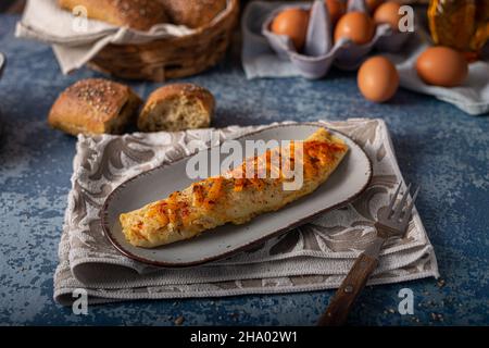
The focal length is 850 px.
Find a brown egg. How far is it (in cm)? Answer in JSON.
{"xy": [442, 66], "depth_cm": 101.6}
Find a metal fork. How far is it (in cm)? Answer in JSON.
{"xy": [370, 258], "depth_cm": 75.6}
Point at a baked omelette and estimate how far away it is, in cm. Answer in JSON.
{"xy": [235, 194], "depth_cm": 79.0}
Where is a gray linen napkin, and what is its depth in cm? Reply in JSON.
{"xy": [243, 269], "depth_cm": 77.3}
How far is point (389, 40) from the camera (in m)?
1.100
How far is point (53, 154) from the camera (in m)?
0.955
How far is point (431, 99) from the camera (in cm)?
104.1
